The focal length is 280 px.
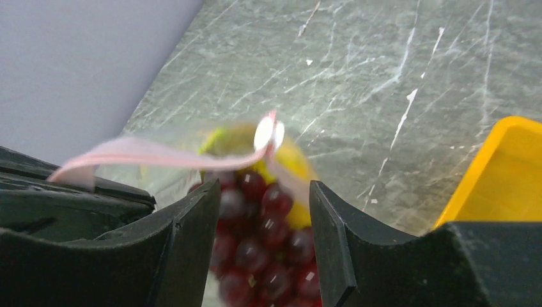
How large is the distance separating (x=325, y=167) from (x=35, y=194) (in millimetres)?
350

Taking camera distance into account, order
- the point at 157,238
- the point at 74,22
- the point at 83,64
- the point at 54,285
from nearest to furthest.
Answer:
the point at 54,285, the point at 157,238, the point at 74,22, the point at 83,64

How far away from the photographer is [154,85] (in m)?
0.60

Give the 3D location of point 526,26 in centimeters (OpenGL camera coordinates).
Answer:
(34.5, 17.3, -37.9)

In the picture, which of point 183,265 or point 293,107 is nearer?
point 183,265

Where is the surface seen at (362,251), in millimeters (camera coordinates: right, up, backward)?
(19, -22, -60)

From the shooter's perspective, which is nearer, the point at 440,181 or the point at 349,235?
the point at 349,235

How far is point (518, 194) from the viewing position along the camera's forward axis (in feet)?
1.03

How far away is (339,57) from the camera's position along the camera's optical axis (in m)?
0.46

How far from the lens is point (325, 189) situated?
0.408ft

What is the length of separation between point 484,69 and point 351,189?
0.811 ft

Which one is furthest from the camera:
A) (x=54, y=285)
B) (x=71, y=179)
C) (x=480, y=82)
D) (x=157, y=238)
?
(x=480, y=82)

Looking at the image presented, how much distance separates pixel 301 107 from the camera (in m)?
0.45

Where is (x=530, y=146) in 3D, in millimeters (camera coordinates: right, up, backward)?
(274, 7, -295)

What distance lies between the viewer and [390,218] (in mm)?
352

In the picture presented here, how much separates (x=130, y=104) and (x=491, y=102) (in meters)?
0.64

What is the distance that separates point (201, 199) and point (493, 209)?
1.151 feet

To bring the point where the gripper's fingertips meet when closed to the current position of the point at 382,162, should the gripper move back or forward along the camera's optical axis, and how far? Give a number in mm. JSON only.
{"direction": "forward", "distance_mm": 231}

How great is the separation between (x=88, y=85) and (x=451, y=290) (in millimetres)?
633

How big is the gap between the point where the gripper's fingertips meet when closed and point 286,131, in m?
0.30

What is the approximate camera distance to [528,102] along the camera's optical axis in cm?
34.5

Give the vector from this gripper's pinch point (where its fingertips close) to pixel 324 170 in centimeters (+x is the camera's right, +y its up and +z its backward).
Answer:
(7.6, -0.8, -25.4)

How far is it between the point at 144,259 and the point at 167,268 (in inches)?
0.61

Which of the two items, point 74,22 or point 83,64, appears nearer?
point 74,22

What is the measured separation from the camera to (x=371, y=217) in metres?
0.09

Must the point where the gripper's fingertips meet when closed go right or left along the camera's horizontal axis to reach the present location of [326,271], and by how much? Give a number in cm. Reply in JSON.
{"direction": "right", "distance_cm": 2.4}

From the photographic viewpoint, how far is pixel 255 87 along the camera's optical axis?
500mm
